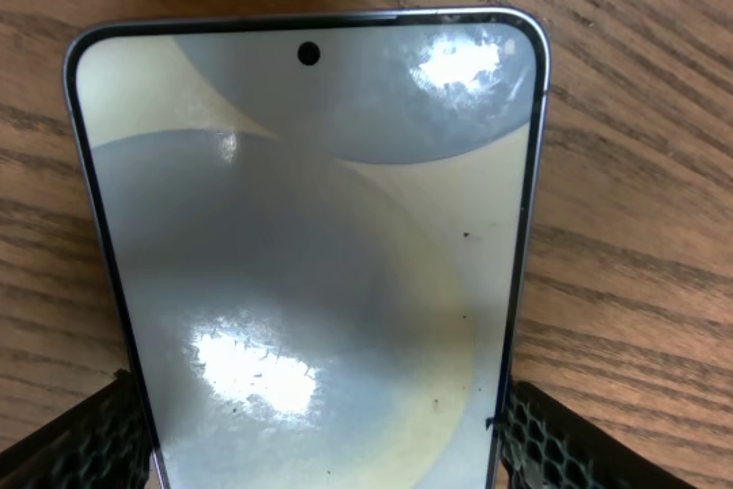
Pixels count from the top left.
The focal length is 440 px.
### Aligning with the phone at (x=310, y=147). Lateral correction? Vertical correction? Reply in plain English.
You'd go 0.003 m to the left and 0.055 m up.

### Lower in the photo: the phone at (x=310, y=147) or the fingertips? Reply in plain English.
The fingertips are lower in the photo.

